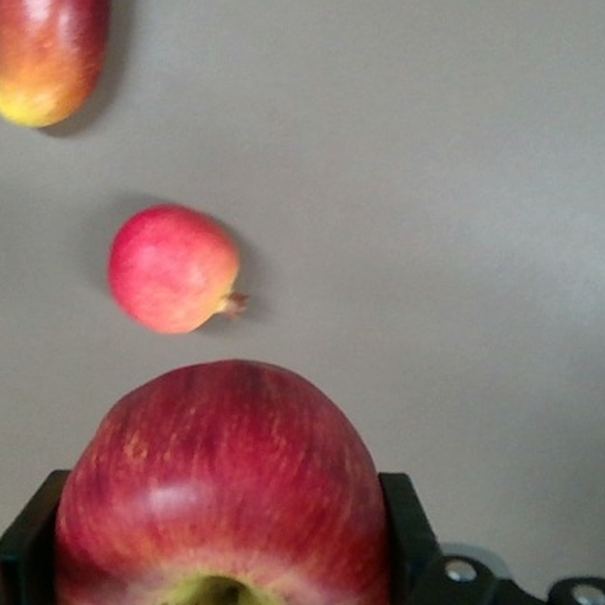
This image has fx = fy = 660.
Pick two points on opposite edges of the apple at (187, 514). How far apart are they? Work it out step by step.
Actual span ≈ 6.5 cm
Edges: (58, 514), (385, 514)
Apparent span = 385 - 58 = 327 px
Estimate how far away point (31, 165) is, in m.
0.430
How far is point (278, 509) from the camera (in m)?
0.119
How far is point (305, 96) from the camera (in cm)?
41.8
